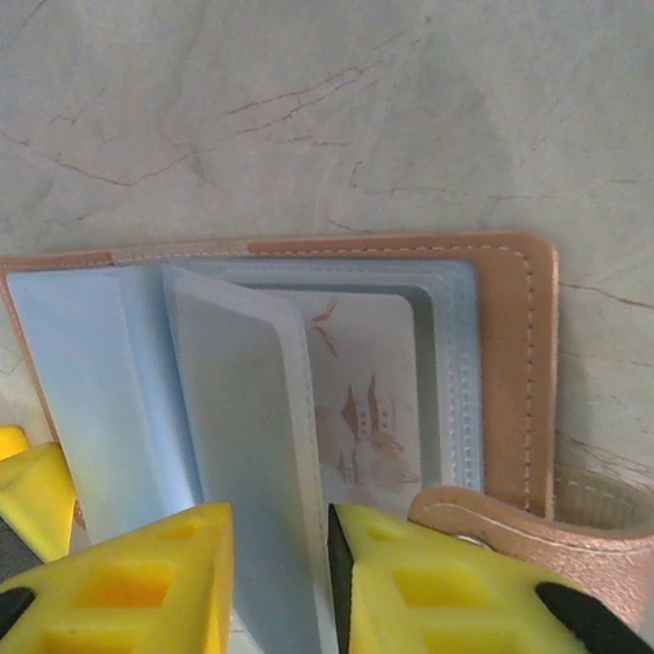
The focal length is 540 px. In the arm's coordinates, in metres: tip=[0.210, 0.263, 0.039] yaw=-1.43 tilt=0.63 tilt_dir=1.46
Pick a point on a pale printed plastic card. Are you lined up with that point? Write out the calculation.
Pale printed plastic card: pixel (359, 333)
Spot straight below the gripper: (345, 470)
Offset right in the image: about 0.002 m
Offset up in the image: about 0.030 m
Image right, in the arm's axes = (cos(yaw), sin(yaw)) = (cos(-1.43), sin(-1.43)) = (0.140, -0.990)
Image up, in the arm's axes = (-sin(yaw), cos(yaw)) = (0.990, 0.140)
Move = offset right * image right + offset up * image up = 0.002 * (0.140, -0.990) + 0.030 * (0.990, 0.140) = (0.030, 0.002) m
Goal = tip + move = (0.210, 0.263) + (0.030, 0.002) = (0.240, 0.265) m
Length of the move = sqrt(0.030^2 + 0.002^2) = 0.030 m
Lined up (within 0.02 m)? 0.030 >= 0.02, so no
